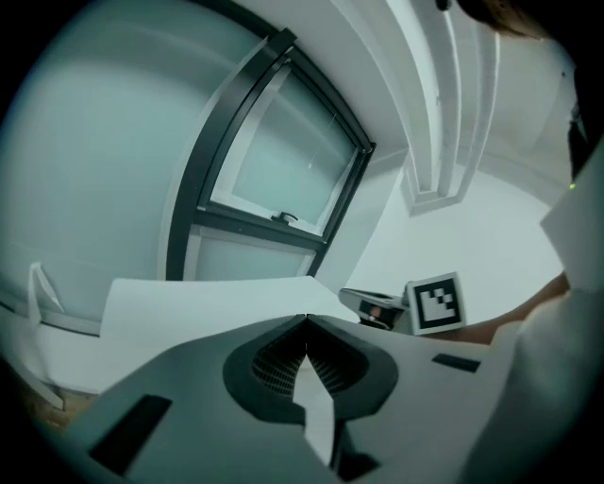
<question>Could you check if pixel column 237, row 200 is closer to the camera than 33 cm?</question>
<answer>No.</answer>
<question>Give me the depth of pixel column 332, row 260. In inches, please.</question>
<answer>Somewhere near 39.9 in.</answer>
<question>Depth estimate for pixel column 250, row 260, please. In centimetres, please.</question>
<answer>The camera is 79.9 cm from pixel column 250, row 260.</answer>
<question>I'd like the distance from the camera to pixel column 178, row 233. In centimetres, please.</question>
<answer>Estimated at 43.0 cm.</answer>
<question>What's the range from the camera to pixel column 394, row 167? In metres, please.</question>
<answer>The camera is 0.791 m from pixel column 394, row 167.</answer>
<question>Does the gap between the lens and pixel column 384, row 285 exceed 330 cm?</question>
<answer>No.</answer>
